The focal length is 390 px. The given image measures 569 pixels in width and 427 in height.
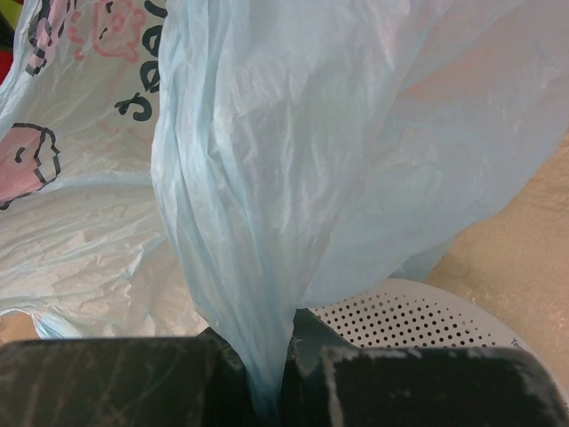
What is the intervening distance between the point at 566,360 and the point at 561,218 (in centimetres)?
8.9

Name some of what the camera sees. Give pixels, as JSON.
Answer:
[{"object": "bag", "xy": [321, 133]}]

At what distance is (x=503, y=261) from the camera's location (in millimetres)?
261

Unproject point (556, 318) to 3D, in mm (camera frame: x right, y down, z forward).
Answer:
(172, 66, 246)

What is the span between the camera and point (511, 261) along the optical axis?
0.853 ft

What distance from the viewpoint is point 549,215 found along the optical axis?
25.7cm

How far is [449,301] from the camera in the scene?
0.687 ft

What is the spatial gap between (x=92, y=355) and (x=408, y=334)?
205 mm

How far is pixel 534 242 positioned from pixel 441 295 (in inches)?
3.78

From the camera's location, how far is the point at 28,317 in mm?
403

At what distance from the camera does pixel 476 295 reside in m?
0.263

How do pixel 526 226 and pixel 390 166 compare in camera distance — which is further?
pixel 526 226

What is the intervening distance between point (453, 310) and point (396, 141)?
0.324ft

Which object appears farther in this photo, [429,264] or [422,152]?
[429,264]

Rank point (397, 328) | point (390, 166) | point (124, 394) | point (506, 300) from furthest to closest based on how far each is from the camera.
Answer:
point (506, 300) → point (397, 328) → point (390, 166) → point (124, 394)

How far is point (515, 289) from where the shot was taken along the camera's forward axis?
0.841ft

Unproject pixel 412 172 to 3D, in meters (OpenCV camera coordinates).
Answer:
(0.058, -0.019, 0.177)

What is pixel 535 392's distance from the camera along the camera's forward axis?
0.103 ft
